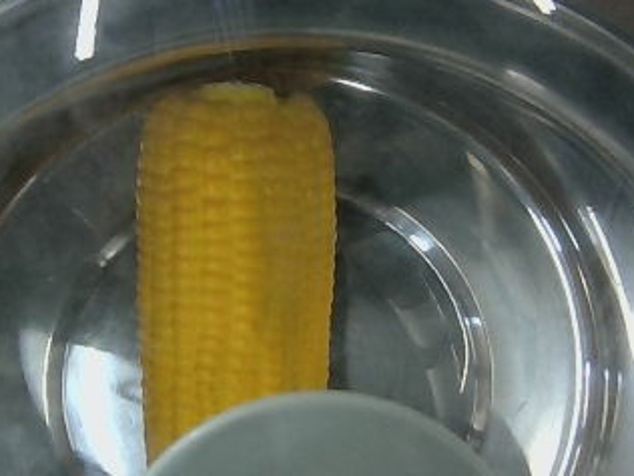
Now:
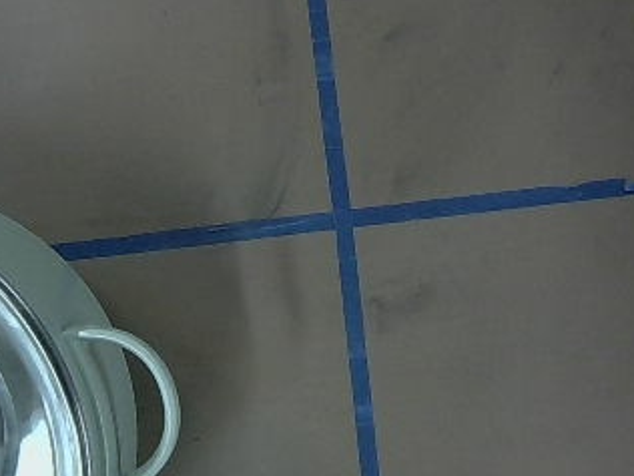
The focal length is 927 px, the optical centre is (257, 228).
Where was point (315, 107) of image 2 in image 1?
out of view
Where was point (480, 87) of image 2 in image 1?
out of view
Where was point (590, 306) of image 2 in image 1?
out of view
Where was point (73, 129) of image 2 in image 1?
out of view
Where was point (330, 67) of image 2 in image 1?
out of view
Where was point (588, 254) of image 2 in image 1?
out of view
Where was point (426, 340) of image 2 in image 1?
out of view
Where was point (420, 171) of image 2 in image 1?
out of view
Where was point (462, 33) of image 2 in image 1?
out of view
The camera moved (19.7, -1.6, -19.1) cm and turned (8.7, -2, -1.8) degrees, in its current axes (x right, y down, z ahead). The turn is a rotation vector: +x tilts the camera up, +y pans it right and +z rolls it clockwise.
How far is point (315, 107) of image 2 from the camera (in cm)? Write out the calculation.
Same point in image 1: out of view, so can't triangulate
Estimated depth ≈ 50.2 cm
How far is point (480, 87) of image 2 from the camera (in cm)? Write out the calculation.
Same point in image 1: out of view, so can't triangulate
Estimated depth ≈ 50.2 cm
